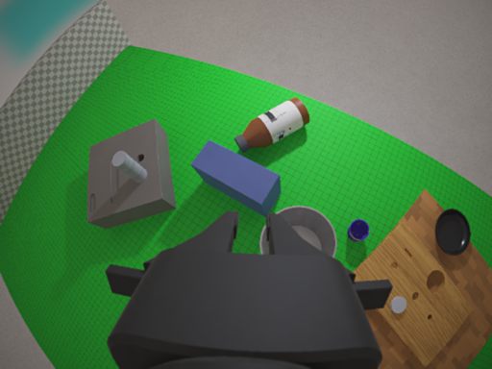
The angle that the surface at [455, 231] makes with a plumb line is 90°.
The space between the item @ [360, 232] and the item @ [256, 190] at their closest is 0.12 metres.
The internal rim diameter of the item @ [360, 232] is 0.03 metres.
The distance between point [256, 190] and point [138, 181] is 0.19 metres.
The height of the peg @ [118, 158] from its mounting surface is 0.07 metres.
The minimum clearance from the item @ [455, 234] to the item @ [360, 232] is 0.12 metres.
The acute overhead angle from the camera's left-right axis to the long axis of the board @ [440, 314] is 52°.
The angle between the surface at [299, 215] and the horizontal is 87°.
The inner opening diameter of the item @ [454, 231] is 0.07 metres.
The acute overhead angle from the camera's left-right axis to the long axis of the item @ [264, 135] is 30°.
